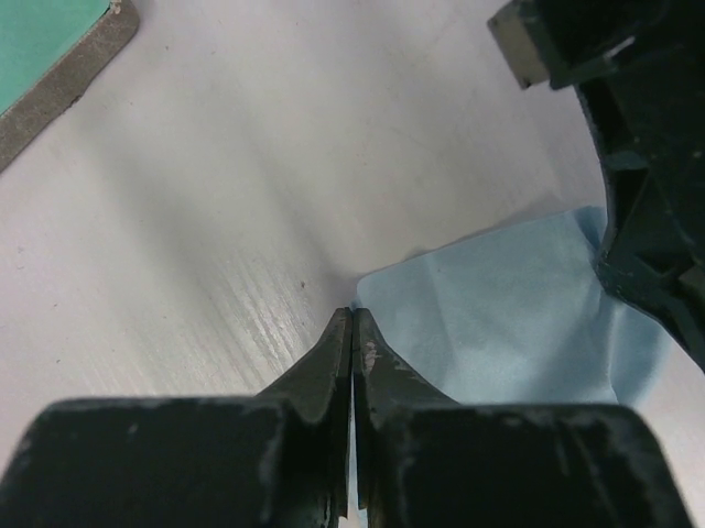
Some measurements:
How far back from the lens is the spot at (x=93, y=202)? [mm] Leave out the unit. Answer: 149
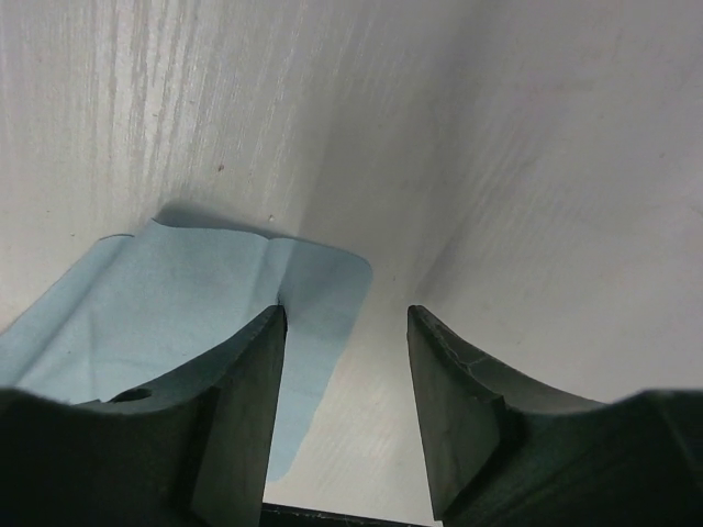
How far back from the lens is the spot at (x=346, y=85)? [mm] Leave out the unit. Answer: 114
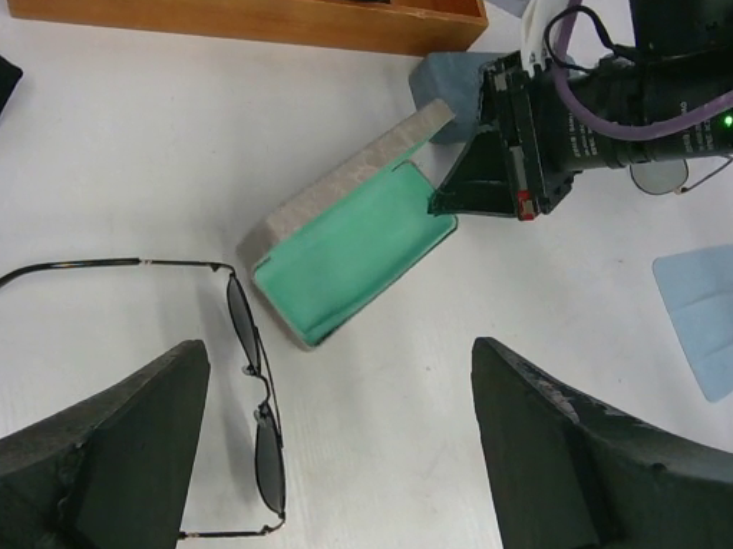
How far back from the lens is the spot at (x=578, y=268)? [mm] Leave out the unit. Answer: 487
